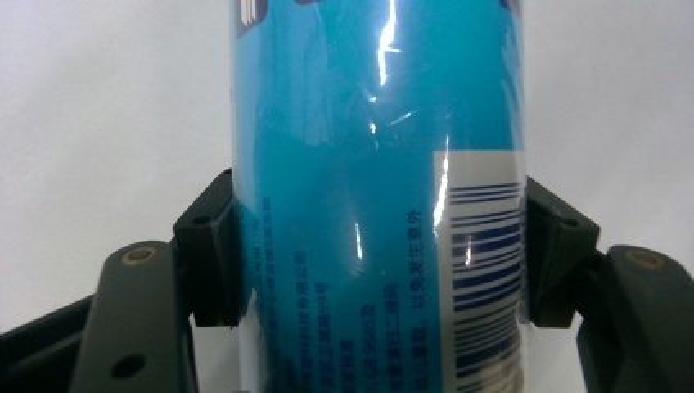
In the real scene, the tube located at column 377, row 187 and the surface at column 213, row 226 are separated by 4 cm, point to point.
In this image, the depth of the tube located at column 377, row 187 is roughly 5 cm.
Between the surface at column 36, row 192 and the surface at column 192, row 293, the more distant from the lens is the surface at column 36, row 192.
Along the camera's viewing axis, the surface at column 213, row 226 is 7 cm out.
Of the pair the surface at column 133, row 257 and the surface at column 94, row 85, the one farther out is the surface at column 94, row 85.
